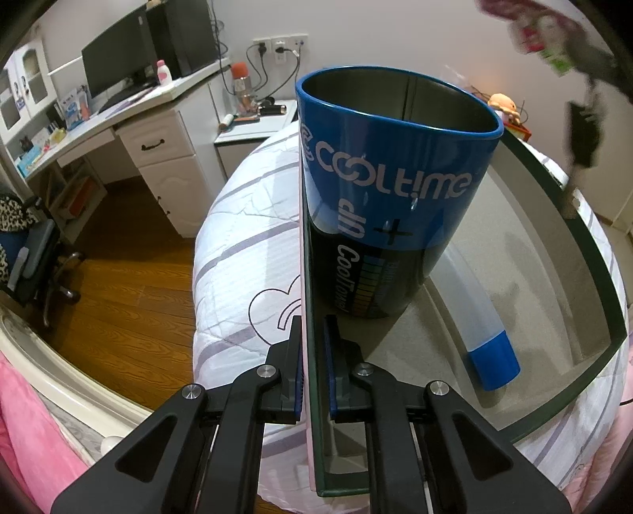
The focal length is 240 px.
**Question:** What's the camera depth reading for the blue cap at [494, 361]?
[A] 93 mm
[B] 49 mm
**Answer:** [A] 93 mm

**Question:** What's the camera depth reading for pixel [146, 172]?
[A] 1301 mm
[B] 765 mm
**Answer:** [B] 765 mm

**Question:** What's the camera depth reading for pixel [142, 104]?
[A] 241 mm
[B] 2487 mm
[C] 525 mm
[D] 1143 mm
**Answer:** [C] 525 mm

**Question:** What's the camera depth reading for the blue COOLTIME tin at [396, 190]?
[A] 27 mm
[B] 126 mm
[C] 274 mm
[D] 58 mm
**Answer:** [D] 58 mm

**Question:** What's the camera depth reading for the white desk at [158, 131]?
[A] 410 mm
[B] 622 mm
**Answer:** [B] 622 mm

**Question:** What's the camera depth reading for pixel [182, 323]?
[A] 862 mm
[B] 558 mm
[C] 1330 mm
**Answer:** [A] 862 mm

